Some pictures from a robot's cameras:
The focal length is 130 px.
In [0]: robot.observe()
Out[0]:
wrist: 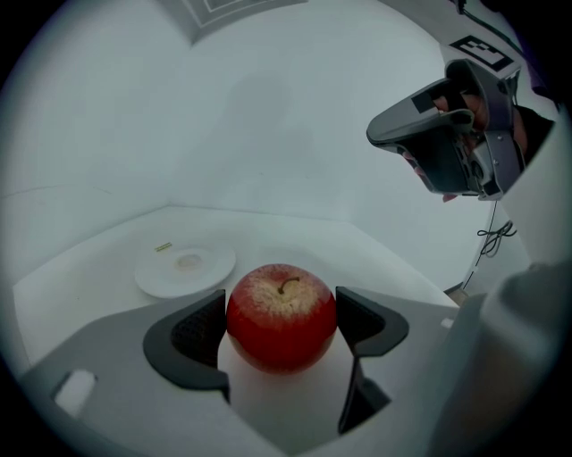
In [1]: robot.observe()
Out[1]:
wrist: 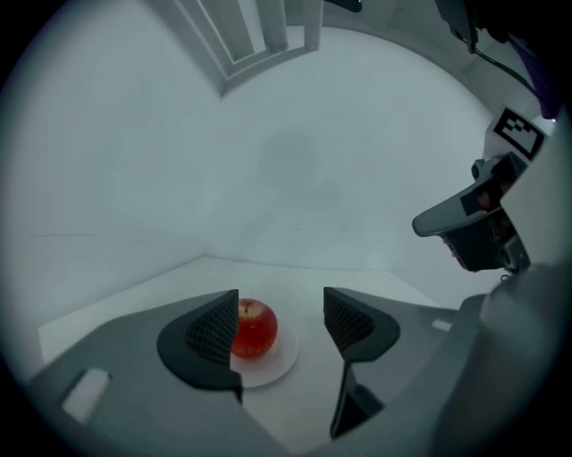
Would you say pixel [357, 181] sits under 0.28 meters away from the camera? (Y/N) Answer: N
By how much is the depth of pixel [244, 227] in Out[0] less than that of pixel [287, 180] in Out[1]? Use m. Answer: 0.144
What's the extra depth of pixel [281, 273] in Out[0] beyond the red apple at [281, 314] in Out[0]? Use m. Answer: 0.026
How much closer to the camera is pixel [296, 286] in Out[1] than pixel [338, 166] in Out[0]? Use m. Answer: 0.111
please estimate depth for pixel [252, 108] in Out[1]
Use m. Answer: 0.491
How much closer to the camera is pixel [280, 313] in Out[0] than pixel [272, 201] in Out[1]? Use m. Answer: 0.443
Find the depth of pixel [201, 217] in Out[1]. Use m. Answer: 0.522
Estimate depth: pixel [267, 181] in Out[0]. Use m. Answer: 0.500
